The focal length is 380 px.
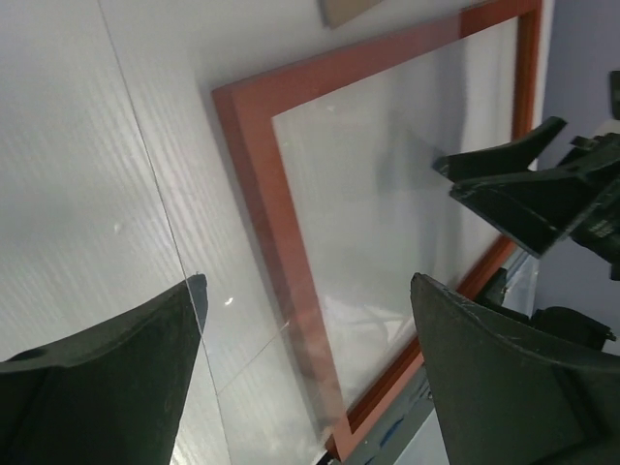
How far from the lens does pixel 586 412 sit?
55 mm

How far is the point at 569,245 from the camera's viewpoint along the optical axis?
27.74 inches

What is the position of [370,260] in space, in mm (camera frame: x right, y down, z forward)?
(50, 22, 332)

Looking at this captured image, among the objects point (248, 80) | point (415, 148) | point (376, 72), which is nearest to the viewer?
point (248, 80)

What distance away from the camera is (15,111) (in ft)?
0.456

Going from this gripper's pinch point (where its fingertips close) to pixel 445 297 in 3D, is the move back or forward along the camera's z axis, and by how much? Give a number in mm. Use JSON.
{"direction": "back", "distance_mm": 36}

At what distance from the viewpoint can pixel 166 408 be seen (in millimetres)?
106

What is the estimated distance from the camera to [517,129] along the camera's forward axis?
19.65 inches

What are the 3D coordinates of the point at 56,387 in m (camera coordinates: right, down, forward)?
(-0.042, 0.025, 0.062)

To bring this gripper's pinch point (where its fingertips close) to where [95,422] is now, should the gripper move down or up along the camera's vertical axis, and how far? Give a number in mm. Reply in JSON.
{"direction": "down", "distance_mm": 19}

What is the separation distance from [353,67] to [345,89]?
15 millimetres

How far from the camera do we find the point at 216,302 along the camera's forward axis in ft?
0.744

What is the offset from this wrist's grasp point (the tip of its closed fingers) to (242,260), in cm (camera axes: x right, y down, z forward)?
(-4.1, -0.3, 8.3)

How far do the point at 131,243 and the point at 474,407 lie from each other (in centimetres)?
16.0

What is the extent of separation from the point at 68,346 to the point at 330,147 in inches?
8.38

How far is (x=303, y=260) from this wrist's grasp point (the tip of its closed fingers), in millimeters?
112

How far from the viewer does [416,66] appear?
30.9cm

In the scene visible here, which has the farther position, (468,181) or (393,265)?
(393,265)

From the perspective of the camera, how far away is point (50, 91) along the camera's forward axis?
5.70 inches

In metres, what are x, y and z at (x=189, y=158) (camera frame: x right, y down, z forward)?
(-0.063, -0.039, 0.192)

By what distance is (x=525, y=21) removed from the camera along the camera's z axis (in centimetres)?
42.9

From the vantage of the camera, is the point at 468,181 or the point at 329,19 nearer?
the point at 329,19

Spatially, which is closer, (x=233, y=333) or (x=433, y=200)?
(x=233, y=333)

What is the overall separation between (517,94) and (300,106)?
0.368 meters

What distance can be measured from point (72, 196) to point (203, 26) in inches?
3.92

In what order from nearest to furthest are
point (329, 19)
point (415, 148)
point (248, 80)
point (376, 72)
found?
point (248, 80) → point (329, 19) → point (376, 72) → point (415, 148)

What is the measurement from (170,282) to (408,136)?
0.755 ft
